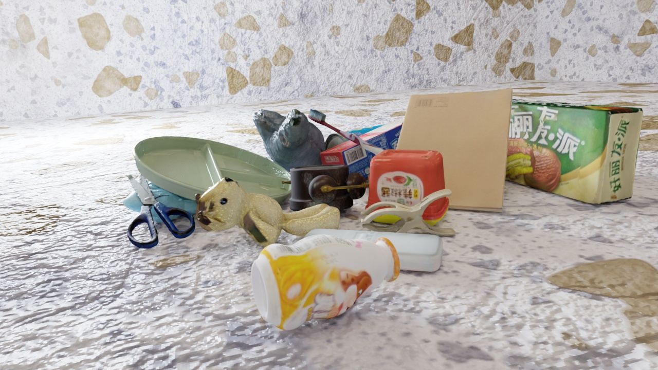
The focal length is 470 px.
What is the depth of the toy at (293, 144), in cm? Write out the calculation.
Edges: (262, 140), (324, 140)
True size ≈ 10.5 cm
Size in pixels = 324 - 262 = 62 px
Distance from the camera = focal length × true size / size in pixels = 470 × 10.5 / 62 = 79.6 cm
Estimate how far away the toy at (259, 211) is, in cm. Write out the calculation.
Edges: (204, 191), (337, 228)
True size ≈ 14.9 cm
Size in pixels = √((337 - 204)² + (228 - 191)²) = 138 px
Distance from the camera = focal length × true size / size in pixels = 470 × 14.9 / 138 = 50.7 cm
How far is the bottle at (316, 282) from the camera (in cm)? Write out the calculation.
Edges: (253, 293), (399, 262)
True size ≈ 11.3 cm
Size in pixels = √((399 - 253)² + (293 - 262)²) = 149 px
Distance from the camera = focal length × true size / size in pixels = 470 × 11.3 / 149 = 35.6 cm
